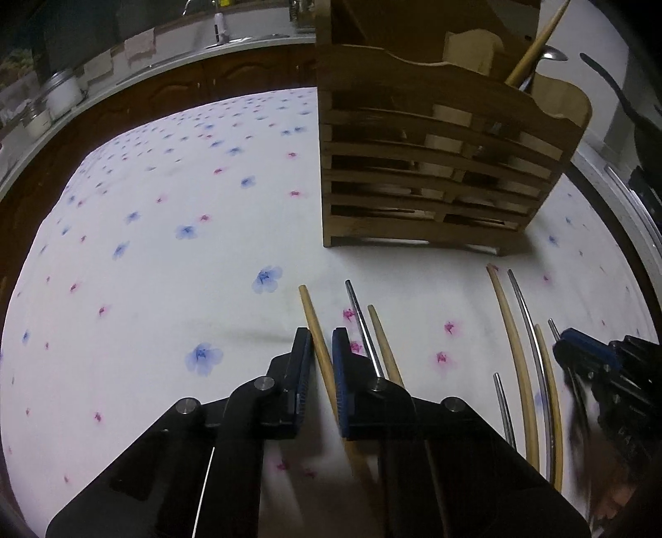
From where the picture was taken, the wooden chopstick at (x=315, y=323) is about 13.0 centimetres away.
From where the picture was taken, the wooden slatted utensil holder at (x=439, y=166) is about 10.6 centimetres away.
From where the picture was taken, the point at (x=419, y=291) is about 14.1 centimetres away.
From where the picture was taken, the point at (x=487, y=93) is about 6.8 centimetres away.
